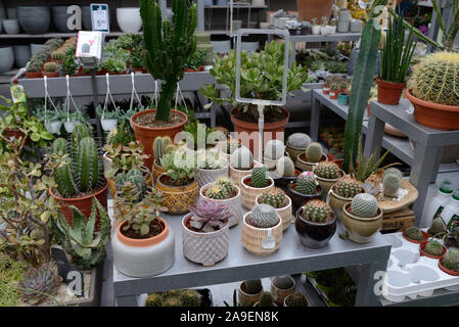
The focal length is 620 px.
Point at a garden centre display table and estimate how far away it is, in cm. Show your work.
Pixel: (261, 266)
Endpoints: (113, 274), (387, 255)
Size in pixels = √((387 - 113)² + (274 - 255)²) = 275 px
Physical size ≈ 88.6 cm
Depth = focal length · physical size / size in pixels = 620 · 88.6 / 275 = 199.8 cm
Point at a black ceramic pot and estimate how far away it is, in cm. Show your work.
Pixel: (314, 231)
Endpoints: (294, 225), (331, 236)
Size in pixels = √((331 - 294)² + (236 - 225)²) = 39 px
Physical size ≈ 12.4 cm
Depth = focal length · physical size / size in pixels = 620 · 12.4 / 39 = 197.1 cm
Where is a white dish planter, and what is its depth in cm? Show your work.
Pixel: (143, 253)
Endpoints: (113, 257), (174, 250)
Size in pixels = √((174 - 113)² + (257 - 250)²) = 61 px
Physical size ≈ 18.4 cm
Depth = focal length · physical size / size in pixels = 620 · 18.4 / 61 = 187.0 cm
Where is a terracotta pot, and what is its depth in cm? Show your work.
Pixel: (255, 129)
Endpoints: (234, 131), (283, 129)
Size in pixels = √((283 - 234)² + (131 - 129)²) = 49 px
Physical size ≈ 19.9 cm
Depth = focal length · physical size / size in pixels = 620 · 19.9 / 49 = 251.8 cm
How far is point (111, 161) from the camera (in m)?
2.336
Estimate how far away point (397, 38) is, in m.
2.482
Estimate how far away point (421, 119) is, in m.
2.388
